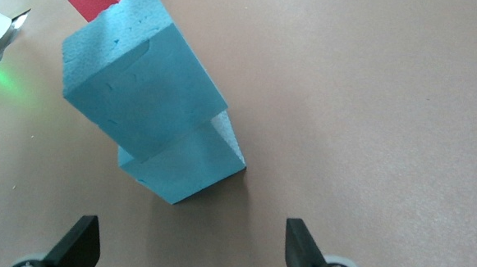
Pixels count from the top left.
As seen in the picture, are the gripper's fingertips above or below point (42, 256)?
Above.
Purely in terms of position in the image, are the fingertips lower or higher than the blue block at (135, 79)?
Lower.
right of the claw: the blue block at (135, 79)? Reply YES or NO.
NO.
